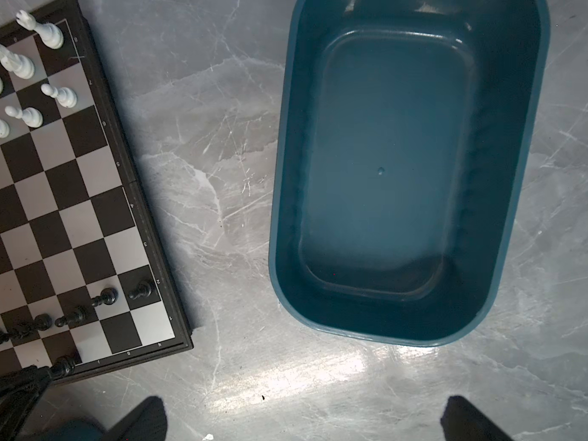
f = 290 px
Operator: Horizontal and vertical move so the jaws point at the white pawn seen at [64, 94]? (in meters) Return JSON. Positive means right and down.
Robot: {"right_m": -0.208, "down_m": -0.086}
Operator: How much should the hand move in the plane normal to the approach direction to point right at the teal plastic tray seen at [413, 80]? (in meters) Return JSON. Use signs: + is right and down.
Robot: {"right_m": 0.098, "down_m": -0.096}
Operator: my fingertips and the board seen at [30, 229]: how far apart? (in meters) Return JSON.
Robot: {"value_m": 0.335}
